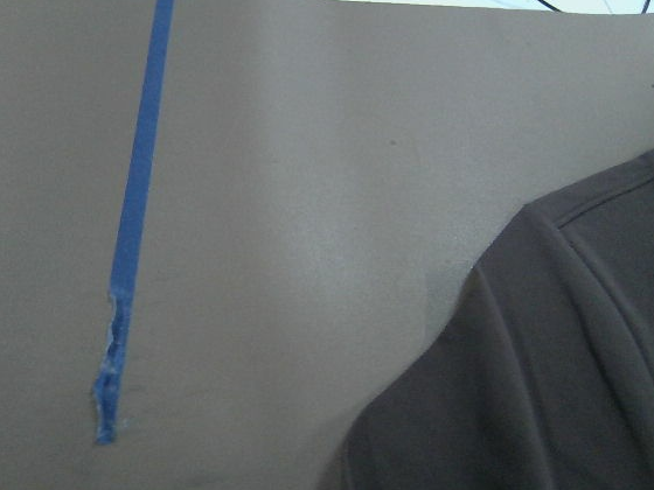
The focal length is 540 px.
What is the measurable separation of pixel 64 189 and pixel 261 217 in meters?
0.087

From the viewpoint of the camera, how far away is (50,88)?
0.271m

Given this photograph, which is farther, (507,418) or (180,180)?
(180,180)

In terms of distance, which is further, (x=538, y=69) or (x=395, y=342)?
(x=538, y=69)

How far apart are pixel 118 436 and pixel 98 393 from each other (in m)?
0.017

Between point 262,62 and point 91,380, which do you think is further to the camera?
point 262,62

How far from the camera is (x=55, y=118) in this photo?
260 millimetres

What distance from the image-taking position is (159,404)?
193mm

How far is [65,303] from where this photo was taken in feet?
0.687

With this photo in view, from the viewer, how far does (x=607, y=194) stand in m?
0.271

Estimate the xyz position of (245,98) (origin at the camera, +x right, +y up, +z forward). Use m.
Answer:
(-0.042, 0.076, 0.281)

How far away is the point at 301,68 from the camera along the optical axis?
298 millimetres

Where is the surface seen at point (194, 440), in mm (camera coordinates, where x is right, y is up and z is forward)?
(-46, -68, 188)

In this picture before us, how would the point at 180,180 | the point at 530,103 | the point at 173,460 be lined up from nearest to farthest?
1. the point at 173,460
2. the point at 180,180
3. the point at 530,103

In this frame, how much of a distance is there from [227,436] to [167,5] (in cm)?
24.9

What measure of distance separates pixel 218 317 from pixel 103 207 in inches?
2.94

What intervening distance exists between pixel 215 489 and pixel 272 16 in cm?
25.6

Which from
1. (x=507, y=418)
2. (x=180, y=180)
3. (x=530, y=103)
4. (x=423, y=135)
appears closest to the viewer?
(x=507, y=418)

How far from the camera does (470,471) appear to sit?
192 mm

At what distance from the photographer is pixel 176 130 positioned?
0.264 metres

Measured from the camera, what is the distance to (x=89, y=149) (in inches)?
9.91

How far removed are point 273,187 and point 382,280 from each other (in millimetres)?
67

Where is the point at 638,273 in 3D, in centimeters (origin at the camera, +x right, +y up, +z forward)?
(14.0, -1.3, 24.6)
